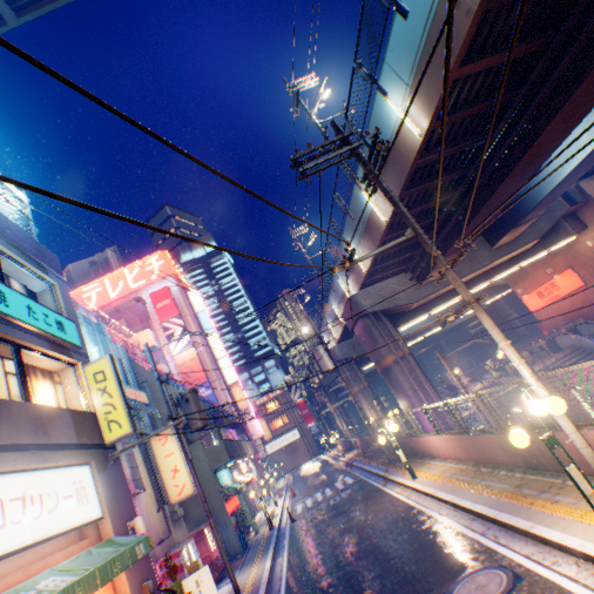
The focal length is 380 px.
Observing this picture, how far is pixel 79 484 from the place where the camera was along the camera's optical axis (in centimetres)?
862

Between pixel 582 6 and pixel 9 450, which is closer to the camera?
pixel 9 450

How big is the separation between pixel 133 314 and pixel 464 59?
4551 cm

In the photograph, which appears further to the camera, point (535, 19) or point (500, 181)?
point (500, 181)

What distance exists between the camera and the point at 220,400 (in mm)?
43259

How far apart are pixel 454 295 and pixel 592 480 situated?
17.7m

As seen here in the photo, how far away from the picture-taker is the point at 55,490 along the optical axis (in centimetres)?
773

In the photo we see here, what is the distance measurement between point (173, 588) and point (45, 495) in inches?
178

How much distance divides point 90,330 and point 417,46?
16.6 m

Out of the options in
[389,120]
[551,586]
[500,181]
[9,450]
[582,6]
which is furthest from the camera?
[500,181]

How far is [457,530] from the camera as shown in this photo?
9.98m

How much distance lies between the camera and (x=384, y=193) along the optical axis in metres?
9.23

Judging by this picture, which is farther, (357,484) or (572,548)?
(357,484)

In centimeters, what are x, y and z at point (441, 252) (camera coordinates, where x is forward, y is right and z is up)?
(2002, 744, 234)

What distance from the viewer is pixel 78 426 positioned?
30.9 feet

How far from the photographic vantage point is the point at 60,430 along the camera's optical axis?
861 cm

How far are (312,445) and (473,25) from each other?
213 feet

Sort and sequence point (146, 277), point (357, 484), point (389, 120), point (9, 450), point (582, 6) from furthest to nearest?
point (146, 277)
point (357, 484)
point (389, 120)
point (582, 6)
point (9, 450)

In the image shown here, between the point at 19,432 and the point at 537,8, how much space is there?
15225mm

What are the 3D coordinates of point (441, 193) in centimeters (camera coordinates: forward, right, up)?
(1689, 632, 462)

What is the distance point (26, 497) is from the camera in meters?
6.84

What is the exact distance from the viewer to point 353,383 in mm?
36008

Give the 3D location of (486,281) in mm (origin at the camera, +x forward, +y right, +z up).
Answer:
(25713, 12391, 1112)
